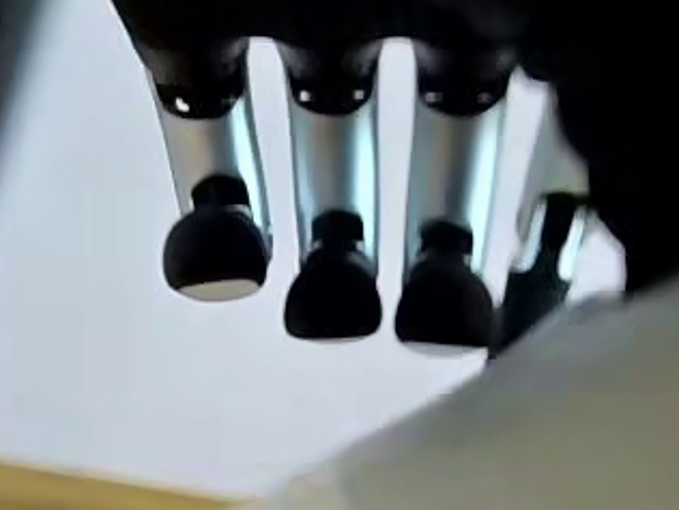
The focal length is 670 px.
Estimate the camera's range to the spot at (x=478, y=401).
6.9 cm

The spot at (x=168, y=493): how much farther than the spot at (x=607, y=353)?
5.9 cm

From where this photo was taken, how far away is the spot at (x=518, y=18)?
5.7 cm

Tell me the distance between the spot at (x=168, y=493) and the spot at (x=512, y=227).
21.9 cm

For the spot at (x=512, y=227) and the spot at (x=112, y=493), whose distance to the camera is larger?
the spot at (x=512, y=227)

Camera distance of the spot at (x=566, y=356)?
6.4 cm

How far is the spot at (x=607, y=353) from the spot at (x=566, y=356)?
0.5 cm

